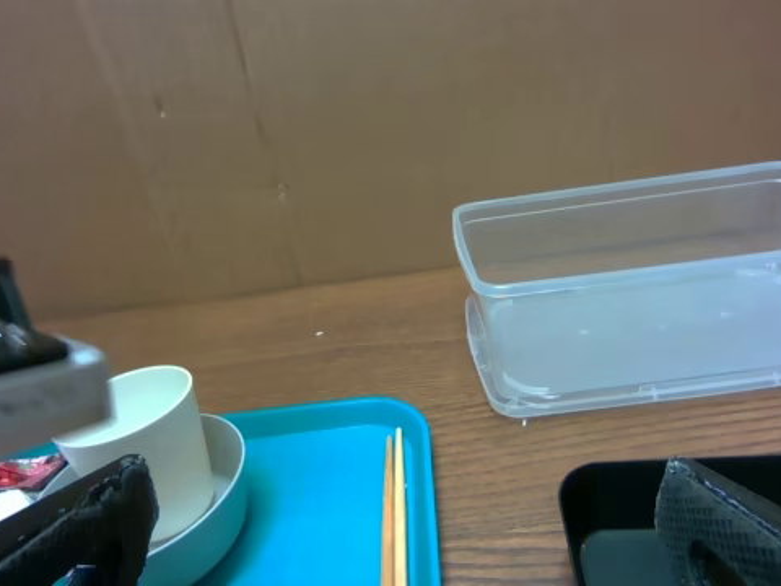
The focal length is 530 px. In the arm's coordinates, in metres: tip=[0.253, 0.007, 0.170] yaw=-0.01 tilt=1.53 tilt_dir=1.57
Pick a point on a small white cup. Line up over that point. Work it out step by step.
Small white cup: at (153, 428)
Going straight down, the gripper lands: below the picture
Gap right in the picture ≈ -0.148 m
Gap up in the picture ≈ 0.144 m
Picture right, in the arm's axes = (cos(yaw), sin(yaw)) = (cos(-0.01), sin(-0.01)) = (1.000, -0.010)
Picture up, in the arm's axes = (-sin(yaw), cos(yaw)) = (0.010, 1.000)
Move = gap right × picture right + gap up × picture up = -0.148 × (1.000, -0.010) + 0.144 × (0.010, 1.000) = (-0.147, 0.145) m
New position = tip + move = (0.253, 0.007) + (-0.147, 0.145) = (0.106, 0.152) m
Length of the move = √((-0.147)² + 0.145²) = 0.206 m
Lined up to begin with (within 0.02 m)? 0.206 ≥ 0.02, so no
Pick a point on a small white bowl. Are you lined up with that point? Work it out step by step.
Small white bowl: at (186, 554)
Going straight down, the gripper lands: below the picture
Gap right in the picture ≈ -0.136 m
Gap up in the picture ≈ 0.110 m
Picture right, in the arm's axes = (cos(yaw), sin(yaw)) = (cos(-0.01), sin(-0.01)) = (1.000, -0.010)
Picture up, in the arm's axes = (-sin(yaw), cos(yaw)) = (0.010, 1.000)
Move = gap right × picture right + gap up × picture up = -0.136 × (1.000, -0.010) + 0.110 × (0.010, 1.000) = (-0.135, 0.111) m
New position = tip + move = (0.253, 0.007) + (-0.135, 0.111) = (0.118, 0.118) m
Length of the move = √((-0.135)² + 0.111²) = 0.175 m
Lined up (within 0.02 m)? 0.175 ≥ 0.02, so no
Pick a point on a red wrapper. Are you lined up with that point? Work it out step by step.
Red wrapper: at (26, 472)
Going straight down, the gripper lands: below the picture
Gap right in the picture ≈ -0.300 m
Gap up in the picture ≈ 0.205 m
Picture right, in the arm's axes = (cos(yaw), sin(yaw)) = (cos(-0.01), sin(-0.01)) = (1.000, -0.010)
Picture up, in the arm's axes = (-sin(yaw), cos(yaw)) = (0.010, 1.000)
Move = gap right × picture right + gap up × picture up = -0.300 × (1.000, -0.010) + 0.205 × (0.010, 1.000) = (-0.298, 0.208) m
New position = tip + move = (0.253, 0.007) + (-0.298, 0.208) = (-0.045, 0.215) m
Length of the move = √((-0.298)² + 0.208²) = 0.363 m
Lined up (within 0.02 m)? 0.363 ≥ 0.02, so no
